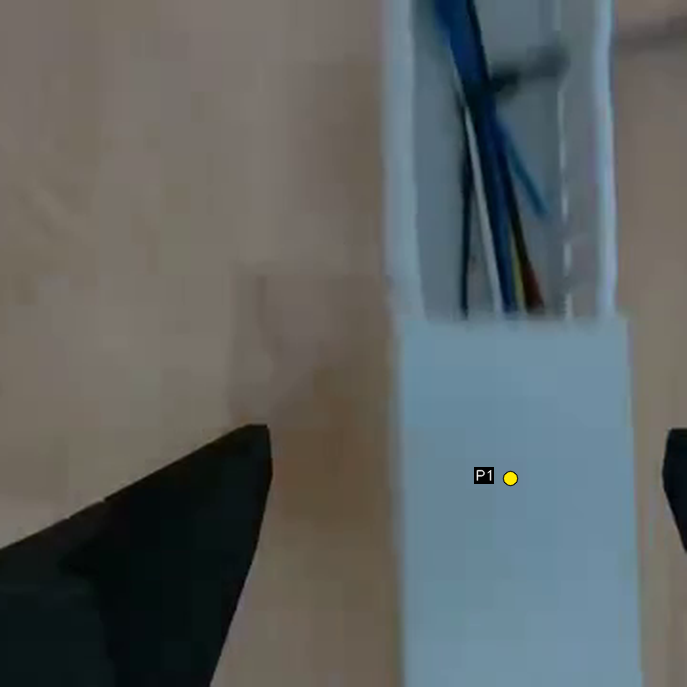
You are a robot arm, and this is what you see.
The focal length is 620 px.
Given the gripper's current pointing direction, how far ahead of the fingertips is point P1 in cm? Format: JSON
{"result_cm": 3}
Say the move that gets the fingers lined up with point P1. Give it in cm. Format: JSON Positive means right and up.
{"right_cm": 1, "up_cm": -2}
